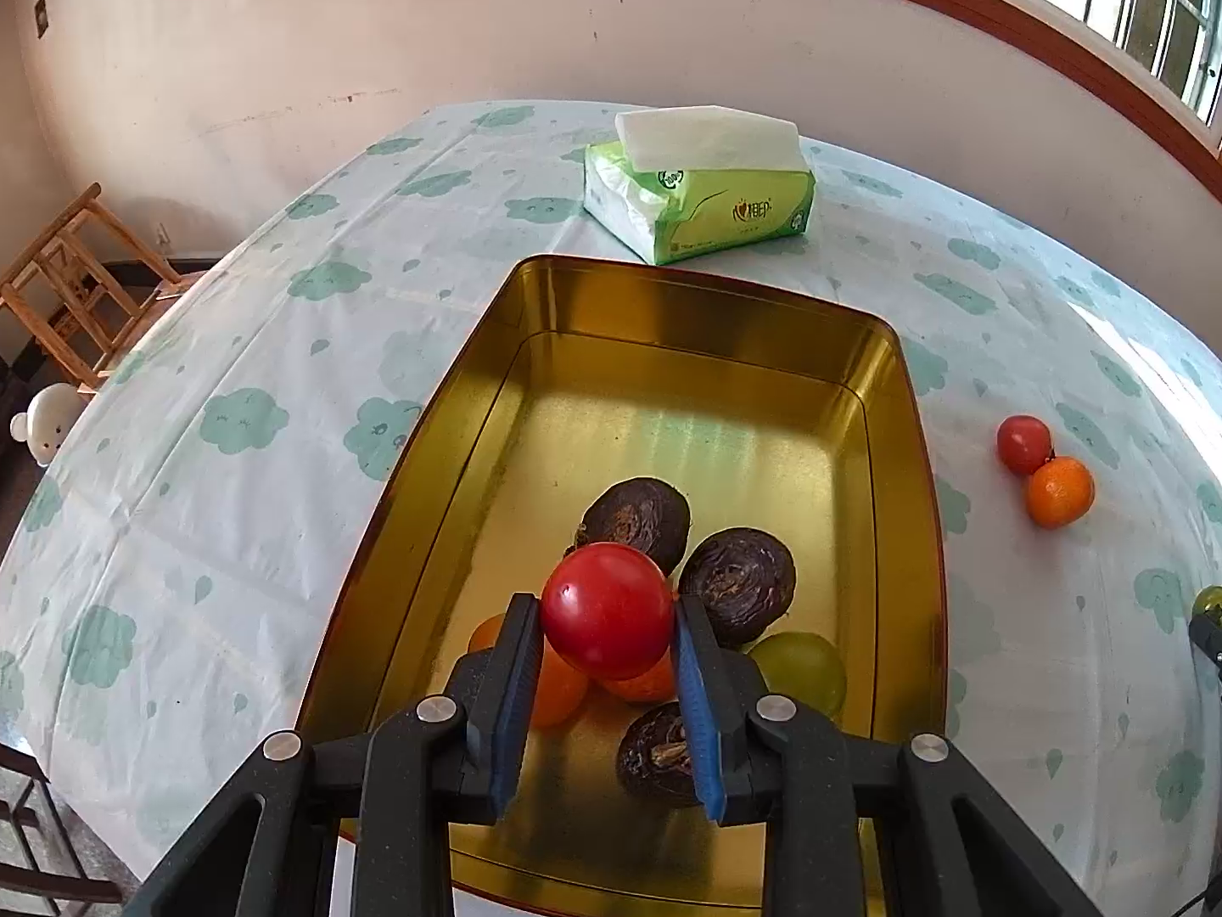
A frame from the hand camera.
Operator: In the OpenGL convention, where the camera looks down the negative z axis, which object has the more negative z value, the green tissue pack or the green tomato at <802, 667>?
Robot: the green tissue pack
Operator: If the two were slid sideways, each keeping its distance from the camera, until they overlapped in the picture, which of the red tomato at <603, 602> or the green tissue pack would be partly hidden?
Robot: the green tissue pack
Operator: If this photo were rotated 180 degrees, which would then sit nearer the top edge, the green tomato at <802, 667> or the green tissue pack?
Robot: the green tomato
